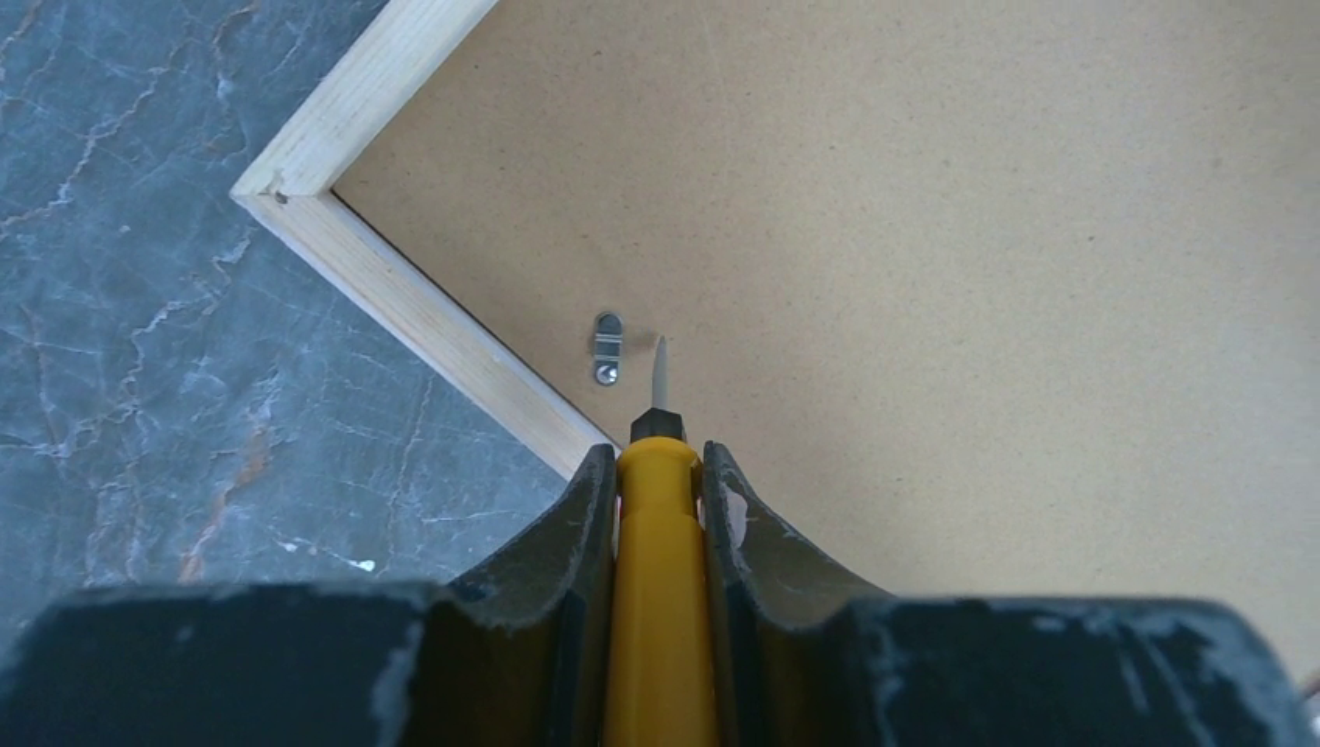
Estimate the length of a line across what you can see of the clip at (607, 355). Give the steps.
Physical size ≈ 2.2 cm
Opposite edges: (607, 313), (607, 386)
Size in the image = 386 - 313 = 73 px
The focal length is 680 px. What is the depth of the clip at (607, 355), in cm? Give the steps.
Depth = focal length · physical size / size in the image = 680 · 2.2 / 73 = 20.5 cm
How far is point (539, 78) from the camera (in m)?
0.178
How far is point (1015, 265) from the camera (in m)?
0.205
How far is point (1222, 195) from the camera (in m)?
0.204
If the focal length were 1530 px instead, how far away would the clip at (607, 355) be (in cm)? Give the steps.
Depth = focal length · physical size / size in the image = 1530 · 2.2 / 73 = 46.1 cm
